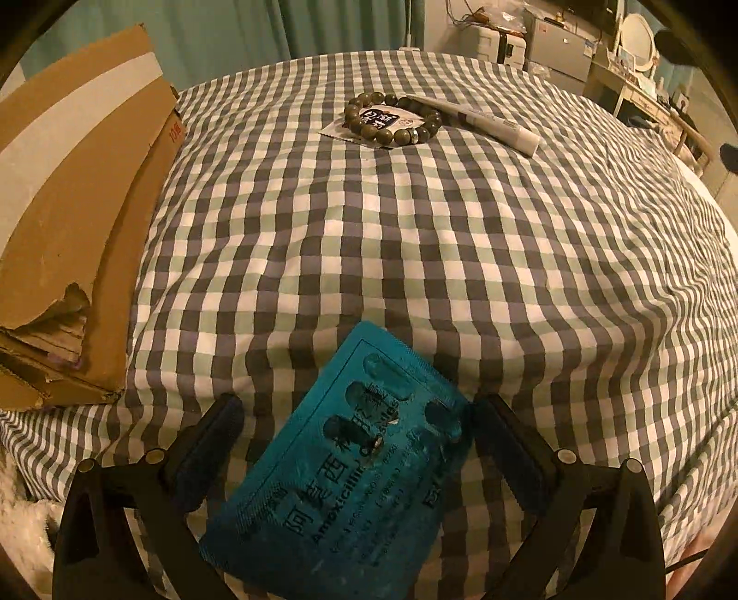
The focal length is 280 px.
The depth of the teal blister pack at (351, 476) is eight centimetres.
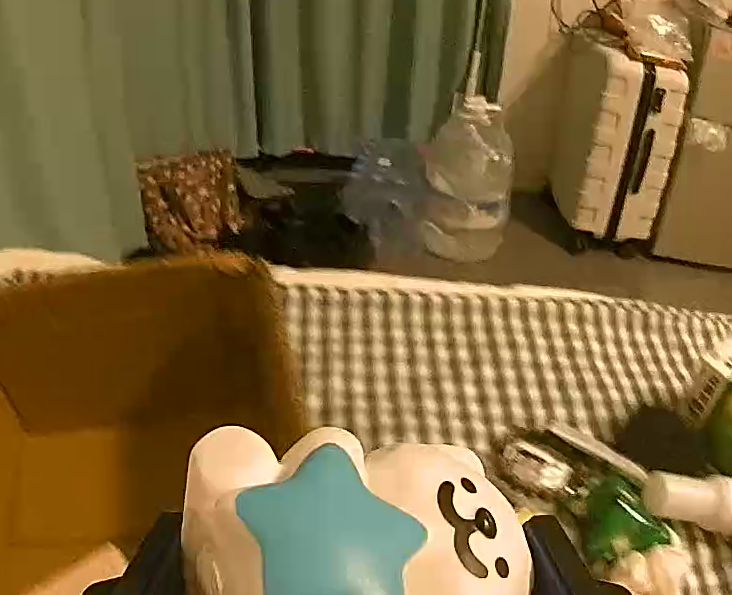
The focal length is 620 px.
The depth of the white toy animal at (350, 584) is eight centimetres.
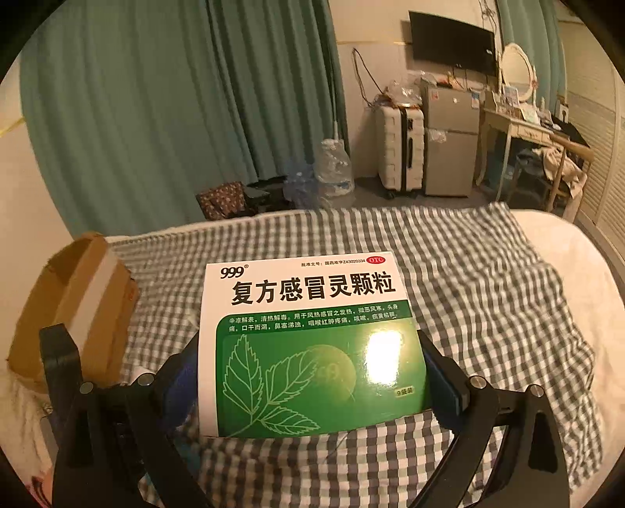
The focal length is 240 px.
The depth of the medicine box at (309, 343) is nine centimetres.
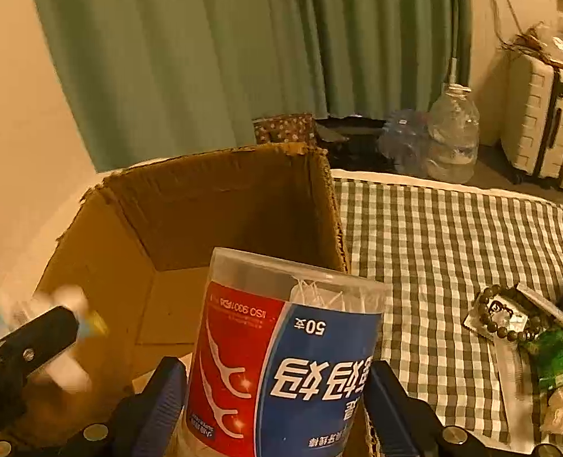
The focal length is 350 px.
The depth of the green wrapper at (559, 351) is twenty-two centimetres.
